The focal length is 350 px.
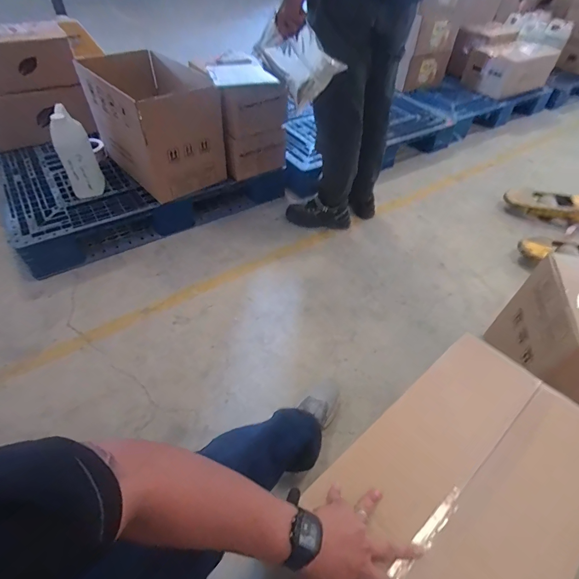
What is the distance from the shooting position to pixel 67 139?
1.18 meters

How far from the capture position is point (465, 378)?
0.65 metres

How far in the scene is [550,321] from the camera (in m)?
0.85

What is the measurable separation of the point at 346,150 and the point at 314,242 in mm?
370

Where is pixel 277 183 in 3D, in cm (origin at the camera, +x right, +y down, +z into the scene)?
(-5.5, -48.7, 161.5)

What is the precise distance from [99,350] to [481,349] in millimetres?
1024

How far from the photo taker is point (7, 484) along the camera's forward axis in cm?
21.7

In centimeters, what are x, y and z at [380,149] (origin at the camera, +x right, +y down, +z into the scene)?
(35.2, -54.3, 135.8)

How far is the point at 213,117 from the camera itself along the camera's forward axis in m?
1.25

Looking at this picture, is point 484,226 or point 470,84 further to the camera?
point 470,84

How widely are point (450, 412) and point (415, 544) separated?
0.723ft

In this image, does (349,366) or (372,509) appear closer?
(372,509)

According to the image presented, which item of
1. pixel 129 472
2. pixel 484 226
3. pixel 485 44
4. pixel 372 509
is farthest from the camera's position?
pixel 485 44

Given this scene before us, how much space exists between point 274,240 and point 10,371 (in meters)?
0.97

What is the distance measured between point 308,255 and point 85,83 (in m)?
0.99

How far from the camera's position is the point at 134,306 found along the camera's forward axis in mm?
1264

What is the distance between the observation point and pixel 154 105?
1.13 metres

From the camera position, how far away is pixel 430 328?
3.983 ft

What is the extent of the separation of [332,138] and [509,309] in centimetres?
84.4

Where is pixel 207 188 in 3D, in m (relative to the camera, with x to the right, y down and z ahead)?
(-0.335, -0.412, 1.438)

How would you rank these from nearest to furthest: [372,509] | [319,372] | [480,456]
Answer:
[372,509], [480,456], [319,372]

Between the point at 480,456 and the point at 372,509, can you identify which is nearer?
the point at 372,509

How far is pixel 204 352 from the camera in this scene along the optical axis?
110.7cm
